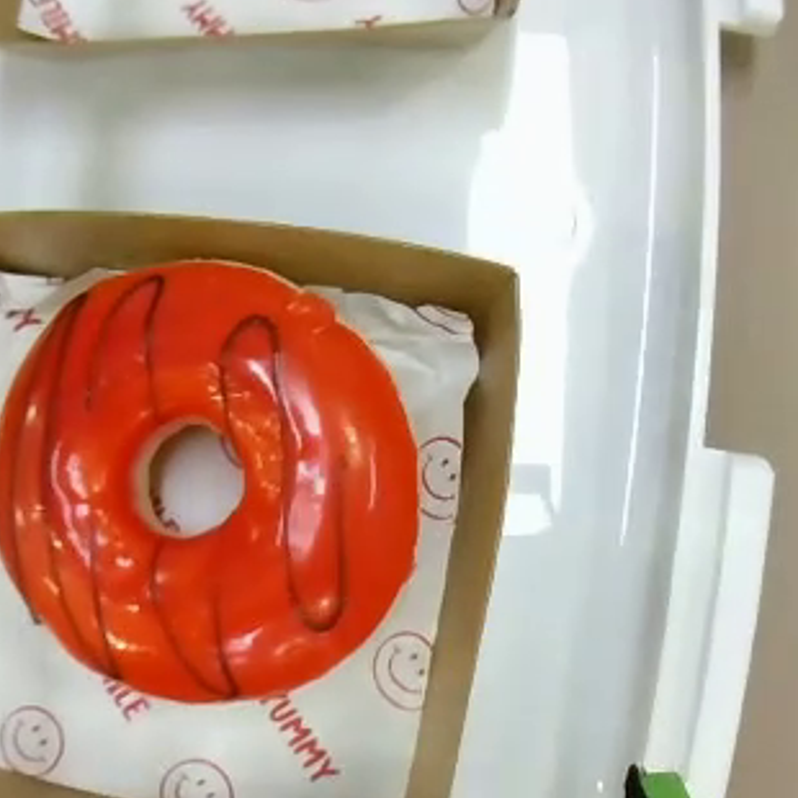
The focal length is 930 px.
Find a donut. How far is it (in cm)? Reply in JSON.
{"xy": [238, 611], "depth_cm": 18.4}
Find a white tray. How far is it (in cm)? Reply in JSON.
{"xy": [547, 148], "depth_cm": 20.0}
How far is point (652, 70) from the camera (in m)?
0.193
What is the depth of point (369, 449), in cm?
17.9
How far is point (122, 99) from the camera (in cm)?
21.9
